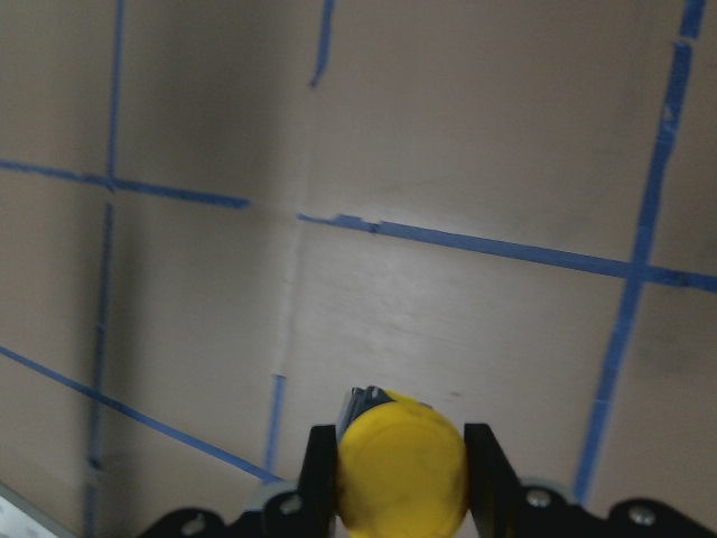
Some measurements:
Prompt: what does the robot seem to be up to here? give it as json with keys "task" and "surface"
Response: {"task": "moving a round yellow object", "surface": "tan surface marked with blue lines"}

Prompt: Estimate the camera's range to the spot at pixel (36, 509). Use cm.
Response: 66.1 cm

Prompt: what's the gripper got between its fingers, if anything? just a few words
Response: a round yellow object

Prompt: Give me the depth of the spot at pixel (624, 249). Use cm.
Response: 31.8 cm

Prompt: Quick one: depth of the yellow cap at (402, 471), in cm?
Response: 14.2 cm

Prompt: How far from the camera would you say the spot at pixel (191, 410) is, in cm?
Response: 51.0 cm

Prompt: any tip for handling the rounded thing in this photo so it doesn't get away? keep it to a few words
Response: grip both sides evenly, lower gently

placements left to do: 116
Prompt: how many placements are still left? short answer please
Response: 116 placements

